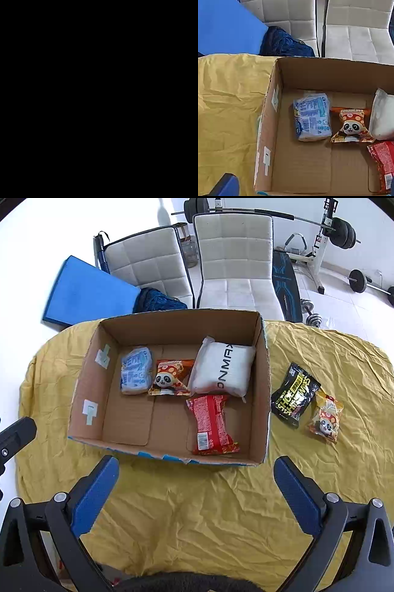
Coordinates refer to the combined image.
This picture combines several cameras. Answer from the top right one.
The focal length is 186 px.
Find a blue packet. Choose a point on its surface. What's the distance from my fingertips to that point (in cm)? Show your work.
Where the fingertips would meet: pixel (314, 167), depth: about 13.1 cm
Blue packet: pixel (311, 116), depth: about 37.8 cm
Ahead = object depth - fingertip depth = 37.8 - 13.1 = 24.7 cm
Right of the fingertips: about -0.5 cm
Down from the fingertips: about -4.0 cm
Total distance = sqrt(ahead^2 + right^2 + down^2) = sqrt(24.7^2 + (-0.5)^2 + (-4.0)^2) = 25.0 cm
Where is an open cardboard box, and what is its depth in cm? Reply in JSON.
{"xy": [263, 145], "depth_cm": 30.9}
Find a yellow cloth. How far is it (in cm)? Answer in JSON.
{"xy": [205, 108], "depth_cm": 42.5}
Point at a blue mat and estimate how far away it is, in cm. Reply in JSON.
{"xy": [214, 19], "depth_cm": 52.8}
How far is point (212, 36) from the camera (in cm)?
53.8
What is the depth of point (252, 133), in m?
0.409
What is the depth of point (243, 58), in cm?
50.5
